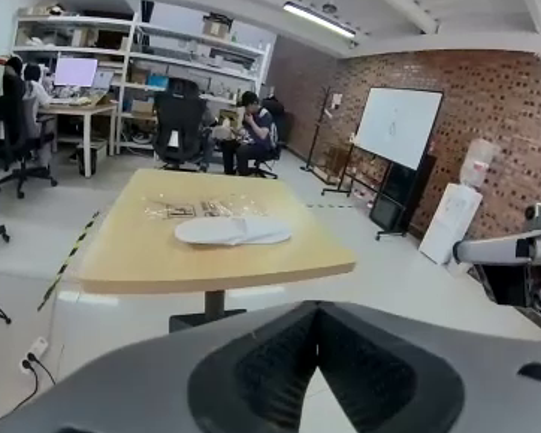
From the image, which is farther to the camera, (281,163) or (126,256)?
(281,163)

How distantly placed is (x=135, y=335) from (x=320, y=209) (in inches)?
89.33

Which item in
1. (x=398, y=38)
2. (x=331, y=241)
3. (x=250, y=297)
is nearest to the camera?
(x=331, y=241)

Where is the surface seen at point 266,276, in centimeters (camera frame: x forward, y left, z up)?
(47.1, 1.0, -12.7)

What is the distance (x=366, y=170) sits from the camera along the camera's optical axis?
2.859m

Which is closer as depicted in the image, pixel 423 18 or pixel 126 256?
pixel 126 256

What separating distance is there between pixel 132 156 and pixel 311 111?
3.870 metres

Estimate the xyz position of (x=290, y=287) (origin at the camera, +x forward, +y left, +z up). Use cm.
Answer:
(149.1, -12.7, -47.9)

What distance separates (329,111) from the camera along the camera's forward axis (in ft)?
14.016

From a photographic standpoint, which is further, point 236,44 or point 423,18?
point 236,44

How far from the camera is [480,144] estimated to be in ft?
4.912

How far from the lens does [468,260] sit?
0.178 m

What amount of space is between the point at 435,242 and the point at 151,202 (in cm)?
249.8

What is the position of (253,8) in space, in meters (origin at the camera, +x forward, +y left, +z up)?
(2.855, 0.435, 3.396)

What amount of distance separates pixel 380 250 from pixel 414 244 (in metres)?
0.653

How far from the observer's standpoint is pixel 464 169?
66.86 inches

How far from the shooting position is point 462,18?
5.041 ft

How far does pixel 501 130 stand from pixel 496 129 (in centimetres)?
5.1

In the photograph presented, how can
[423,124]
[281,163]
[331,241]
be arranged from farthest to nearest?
[281,163] > [423,124] > [331,241]

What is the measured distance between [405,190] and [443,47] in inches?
80.69

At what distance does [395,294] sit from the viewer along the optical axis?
5.030 feet

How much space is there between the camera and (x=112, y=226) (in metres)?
0.499

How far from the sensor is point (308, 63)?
5.104 meters
